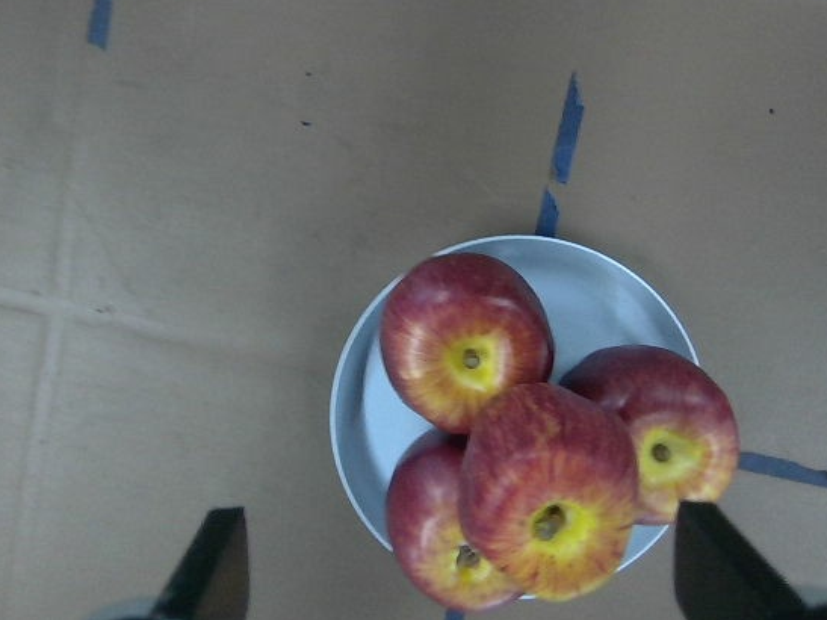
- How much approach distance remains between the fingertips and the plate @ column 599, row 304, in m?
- 0.185 meters.
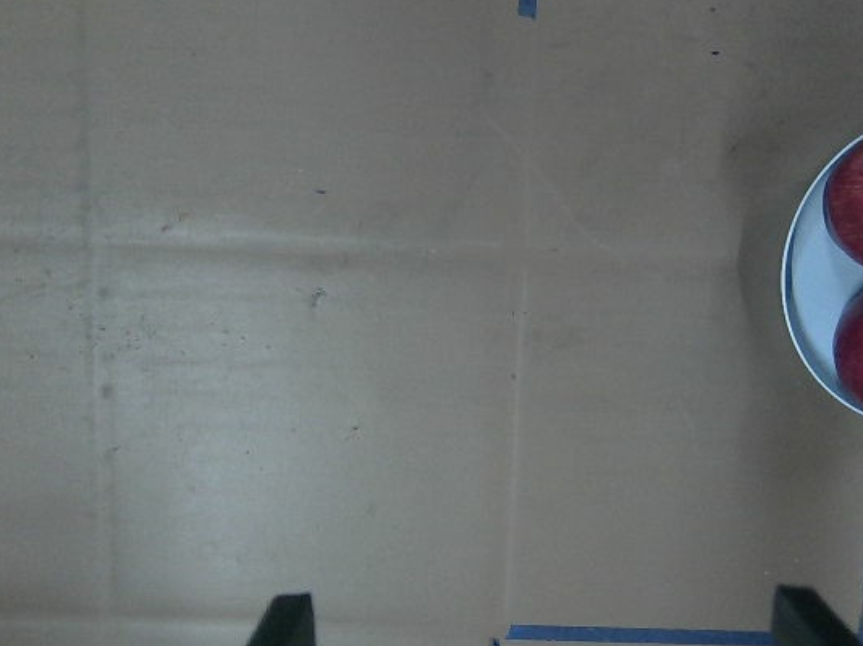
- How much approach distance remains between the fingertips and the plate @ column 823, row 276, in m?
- 0.284 meters.
